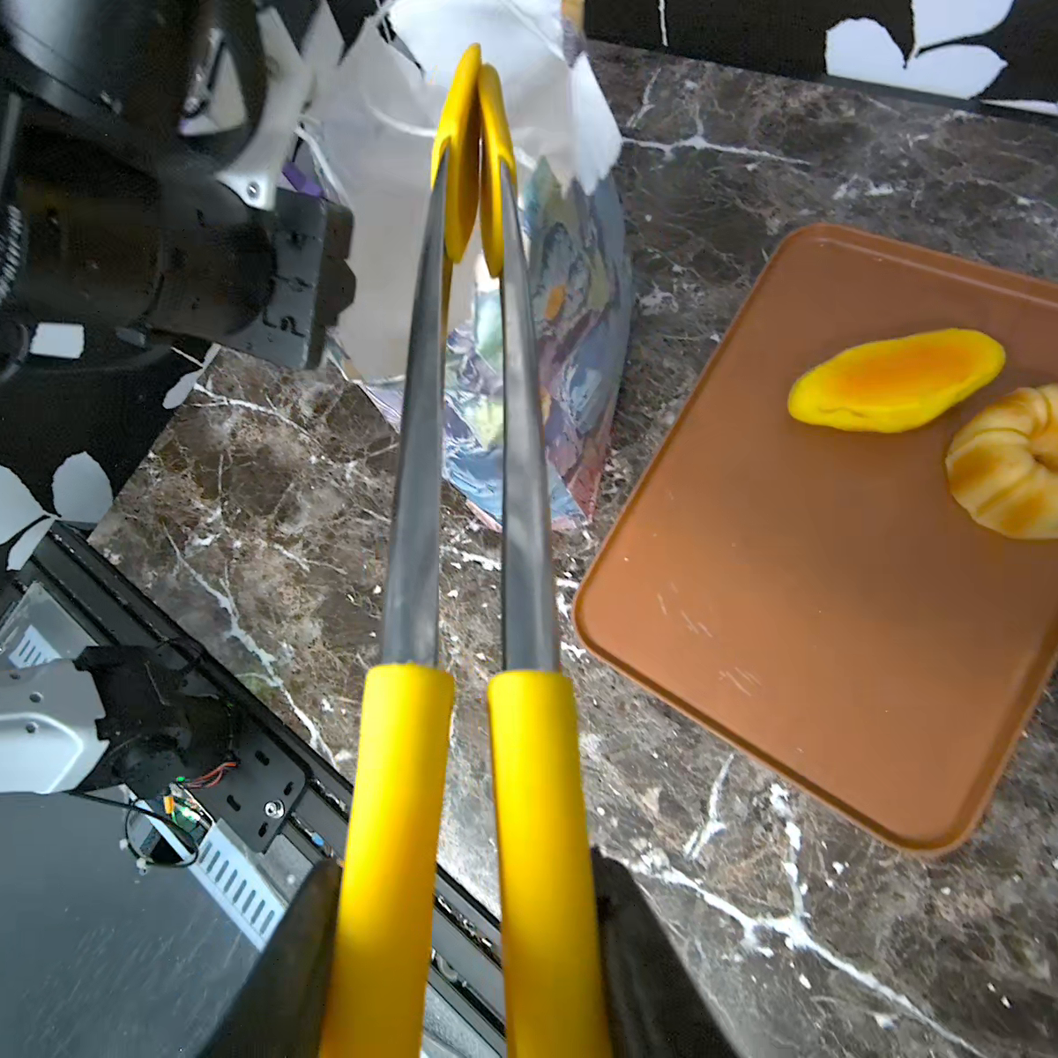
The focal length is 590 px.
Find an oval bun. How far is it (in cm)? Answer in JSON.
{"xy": [893, 380], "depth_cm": 40.2}
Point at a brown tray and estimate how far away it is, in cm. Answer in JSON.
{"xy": [812, 624], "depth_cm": 41.1}
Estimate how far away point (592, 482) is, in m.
0.461
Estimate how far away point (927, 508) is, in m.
0.411
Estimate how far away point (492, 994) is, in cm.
40.7
